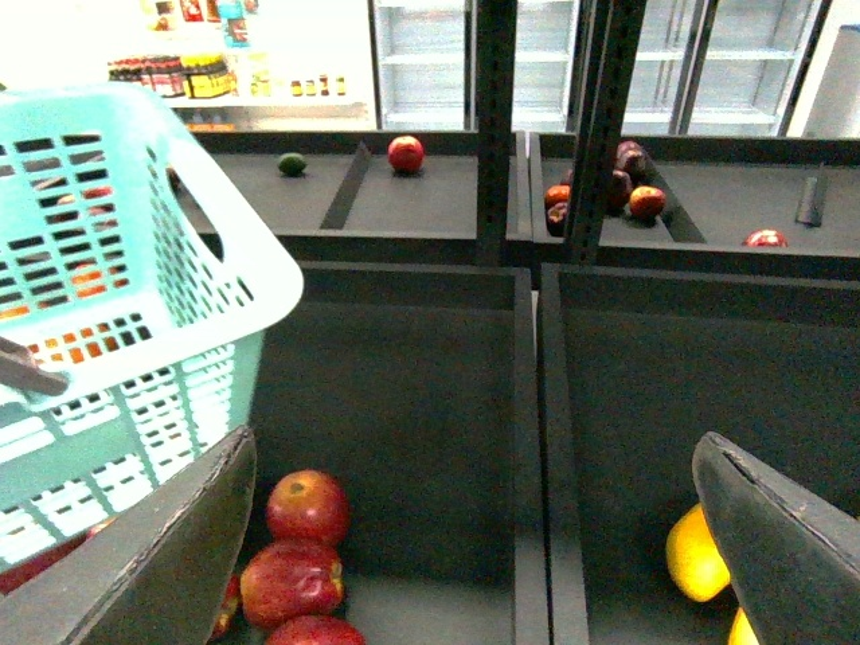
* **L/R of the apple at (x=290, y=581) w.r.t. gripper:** left
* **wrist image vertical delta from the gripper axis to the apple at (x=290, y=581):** down 34cm
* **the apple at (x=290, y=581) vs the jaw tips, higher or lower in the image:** lower
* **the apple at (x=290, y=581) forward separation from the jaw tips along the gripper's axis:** 21cm
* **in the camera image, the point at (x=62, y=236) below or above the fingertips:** above
